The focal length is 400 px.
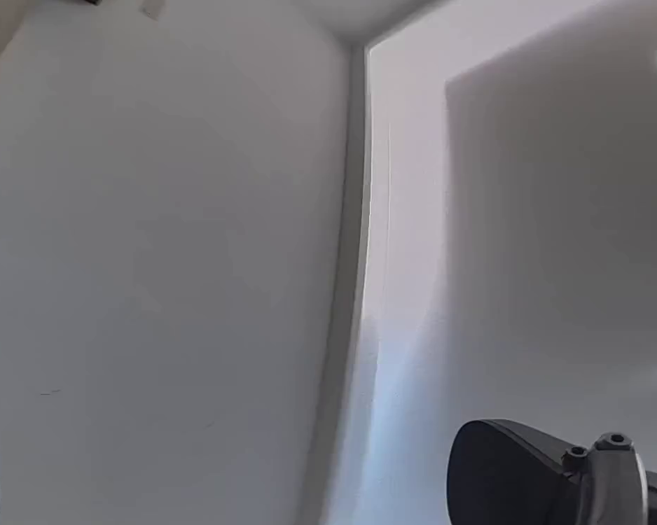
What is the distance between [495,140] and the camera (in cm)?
201.9

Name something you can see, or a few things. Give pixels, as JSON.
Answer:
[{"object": "brighter recessed panel", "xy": [606, 239]}]

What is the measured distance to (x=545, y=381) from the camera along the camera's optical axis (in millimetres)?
1535

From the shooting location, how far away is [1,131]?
3.349ft

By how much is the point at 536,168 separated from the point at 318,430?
5.389ft

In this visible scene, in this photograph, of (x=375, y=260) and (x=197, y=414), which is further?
(x=375, y=260)

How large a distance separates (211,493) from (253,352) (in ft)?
2.054

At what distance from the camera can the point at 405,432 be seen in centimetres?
191.7

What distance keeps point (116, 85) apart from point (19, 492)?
1.642 m

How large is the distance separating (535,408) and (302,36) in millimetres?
2531

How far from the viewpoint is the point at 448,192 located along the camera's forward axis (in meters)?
2.146

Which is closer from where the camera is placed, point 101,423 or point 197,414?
point 101,423

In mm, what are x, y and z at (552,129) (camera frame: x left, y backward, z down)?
(-1172, -1786, -627)

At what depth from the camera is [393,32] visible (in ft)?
7.910

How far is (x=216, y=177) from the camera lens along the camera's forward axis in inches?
66.71

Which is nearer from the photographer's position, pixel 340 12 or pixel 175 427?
pixel 175 427

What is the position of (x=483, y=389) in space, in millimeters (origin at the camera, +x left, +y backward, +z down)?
(-730, -1719, 575)

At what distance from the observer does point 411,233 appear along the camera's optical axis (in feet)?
7.316
